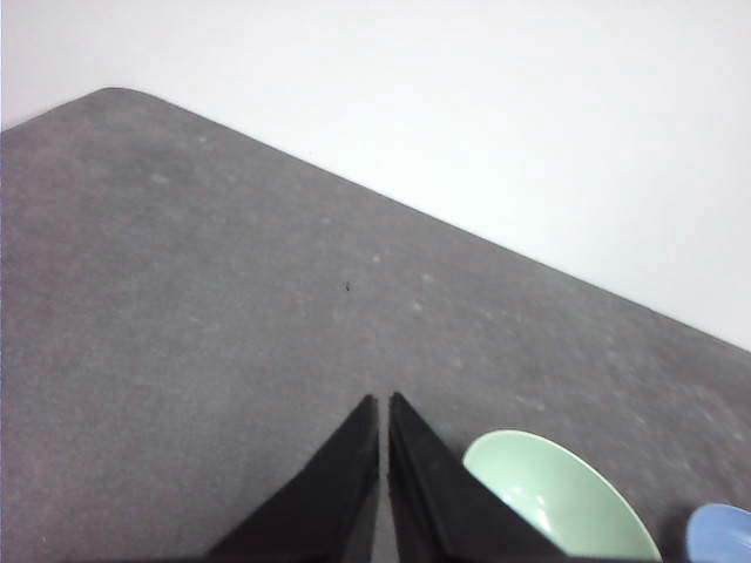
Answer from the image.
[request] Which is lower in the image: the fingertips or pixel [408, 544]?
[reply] Pixel [408, 544] is lower in the image.
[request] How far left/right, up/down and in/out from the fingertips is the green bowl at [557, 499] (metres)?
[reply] 0.117 m right, 0.194 m down and 0.184 m forward in the hand's frame.
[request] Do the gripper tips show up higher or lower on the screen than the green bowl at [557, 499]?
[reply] In the picture, the gripper tips appear higher than the green bowl at [557, 499].
